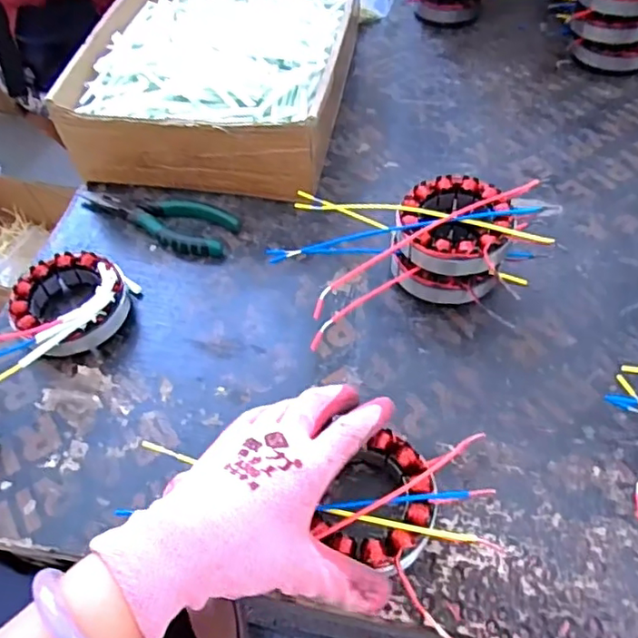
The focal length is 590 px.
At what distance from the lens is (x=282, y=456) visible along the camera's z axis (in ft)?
1.018

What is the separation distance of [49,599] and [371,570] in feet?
0.521

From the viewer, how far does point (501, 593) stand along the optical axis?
0.348 m

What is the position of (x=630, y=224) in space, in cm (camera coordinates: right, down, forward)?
(27.2, -8.3, 52.1)

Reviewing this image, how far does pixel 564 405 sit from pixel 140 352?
314 millimetres

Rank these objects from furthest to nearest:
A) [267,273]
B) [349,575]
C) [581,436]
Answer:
[267,273], [581,436], [349,575]

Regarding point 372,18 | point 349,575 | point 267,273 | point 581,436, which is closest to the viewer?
point 349,575

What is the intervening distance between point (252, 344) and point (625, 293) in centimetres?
29.8

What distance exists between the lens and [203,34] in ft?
1.837

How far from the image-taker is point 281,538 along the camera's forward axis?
292mm

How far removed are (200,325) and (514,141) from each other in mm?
372

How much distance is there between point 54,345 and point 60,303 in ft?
0.192

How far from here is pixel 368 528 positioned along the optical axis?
0.343m

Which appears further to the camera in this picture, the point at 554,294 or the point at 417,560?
the point at 554,294

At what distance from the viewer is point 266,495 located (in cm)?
29.2

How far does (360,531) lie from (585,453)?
164 millimetres

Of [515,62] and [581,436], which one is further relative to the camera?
[515,62]

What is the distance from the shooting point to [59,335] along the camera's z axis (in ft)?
1.379

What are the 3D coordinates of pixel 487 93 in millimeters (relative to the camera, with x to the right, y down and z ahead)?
(187, -250, 651)

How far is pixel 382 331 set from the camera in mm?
461

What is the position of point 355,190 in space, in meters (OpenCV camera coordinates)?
(0.034, -0.123, 0.559)

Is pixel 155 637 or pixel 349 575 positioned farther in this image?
pixel 349 575

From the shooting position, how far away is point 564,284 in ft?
1.591
